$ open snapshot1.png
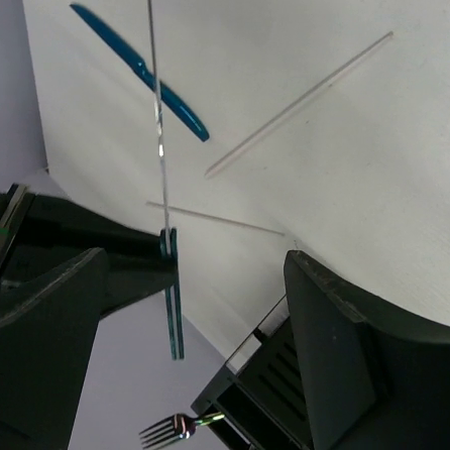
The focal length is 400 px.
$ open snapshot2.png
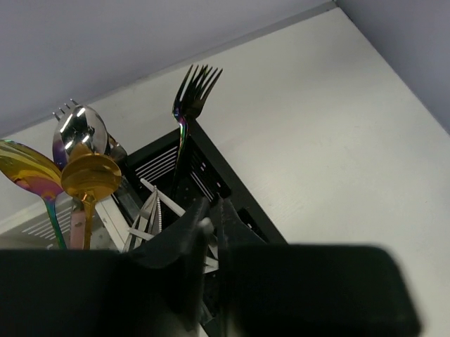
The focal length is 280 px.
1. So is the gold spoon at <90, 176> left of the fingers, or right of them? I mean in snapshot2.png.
The gold spoon at <90, 176>? left.
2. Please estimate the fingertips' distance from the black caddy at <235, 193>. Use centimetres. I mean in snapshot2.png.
It measures 11.8 cm.
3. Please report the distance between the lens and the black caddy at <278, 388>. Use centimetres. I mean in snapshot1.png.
Roughly 33.0 cm.
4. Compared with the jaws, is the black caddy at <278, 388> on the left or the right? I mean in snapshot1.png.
Right, I think.
